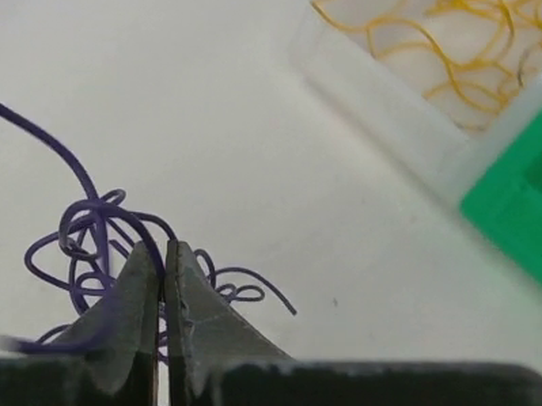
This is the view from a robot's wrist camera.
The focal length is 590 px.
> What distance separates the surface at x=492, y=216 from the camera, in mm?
267 millimetres
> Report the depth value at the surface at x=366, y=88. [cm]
29.8 centimetres
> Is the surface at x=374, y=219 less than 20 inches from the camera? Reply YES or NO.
YES
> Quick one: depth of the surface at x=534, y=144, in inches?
9.8 inches
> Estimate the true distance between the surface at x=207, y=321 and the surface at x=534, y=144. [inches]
7.8 inches
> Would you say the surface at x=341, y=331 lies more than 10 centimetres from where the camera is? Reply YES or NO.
YES
